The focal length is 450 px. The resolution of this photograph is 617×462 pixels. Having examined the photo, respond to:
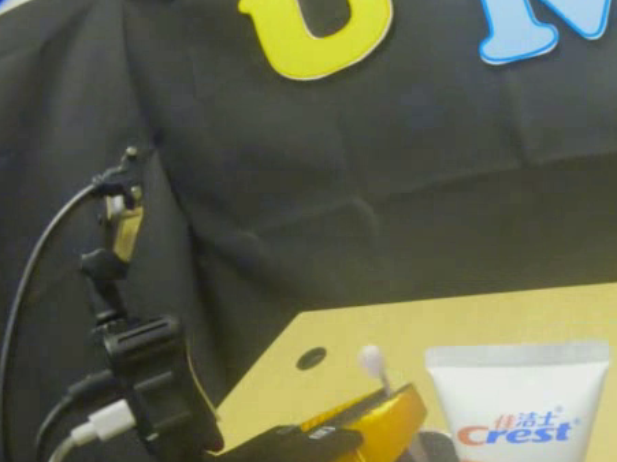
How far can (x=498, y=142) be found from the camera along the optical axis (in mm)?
615

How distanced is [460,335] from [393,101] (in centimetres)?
44.6

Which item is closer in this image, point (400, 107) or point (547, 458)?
point (547, 458)

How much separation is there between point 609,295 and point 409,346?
0.958 feet

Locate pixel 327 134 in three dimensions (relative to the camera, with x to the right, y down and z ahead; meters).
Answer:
(0.022, -0.201, 0.814)

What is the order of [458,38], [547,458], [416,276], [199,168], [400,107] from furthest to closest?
[199,168], [416,276], [400,107], [458,38], [547,458]

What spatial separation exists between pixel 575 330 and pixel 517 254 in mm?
238

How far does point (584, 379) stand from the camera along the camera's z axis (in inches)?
2.85

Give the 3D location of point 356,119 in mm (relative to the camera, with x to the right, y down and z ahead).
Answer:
(68, -222, 767)

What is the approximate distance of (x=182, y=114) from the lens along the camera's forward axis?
102.5 cm

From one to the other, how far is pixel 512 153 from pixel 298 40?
479 mm

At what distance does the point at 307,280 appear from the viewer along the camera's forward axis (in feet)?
3.212

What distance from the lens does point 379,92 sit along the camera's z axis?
0.721m

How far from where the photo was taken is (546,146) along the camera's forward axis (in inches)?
22.20

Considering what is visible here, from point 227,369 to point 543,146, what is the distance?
0.920 metres

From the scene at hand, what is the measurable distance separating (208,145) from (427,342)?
71.5cm

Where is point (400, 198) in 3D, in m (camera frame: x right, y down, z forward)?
(0.159, -0.064, 0.769)

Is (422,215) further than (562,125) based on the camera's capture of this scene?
Yes

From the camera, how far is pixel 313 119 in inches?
32.25

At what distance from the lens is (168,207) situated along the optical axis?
3.484 ft

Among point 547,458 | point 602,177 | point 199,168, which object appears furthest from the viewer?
point 199,168

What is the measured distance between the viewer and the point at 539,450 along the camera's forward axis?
0.076 meters

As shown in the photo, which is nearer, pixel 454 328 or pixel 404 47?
pixel 454 328
